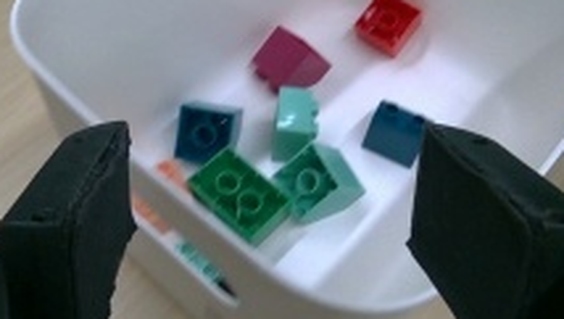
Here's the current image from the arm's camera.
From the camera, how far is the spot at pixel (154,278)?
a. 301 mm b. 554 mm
a
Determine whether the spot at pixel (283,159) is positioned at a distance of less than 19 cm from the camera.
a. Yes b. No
b
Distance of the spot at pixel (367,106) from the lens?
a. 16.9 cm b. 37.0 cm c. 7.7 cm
b
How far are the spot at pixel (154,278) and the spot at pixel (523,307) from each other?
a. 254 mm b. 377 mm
a
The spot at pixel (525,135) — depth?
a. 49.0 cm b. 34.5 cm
b
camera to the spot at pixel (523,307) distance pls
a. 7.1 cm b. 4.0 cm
a
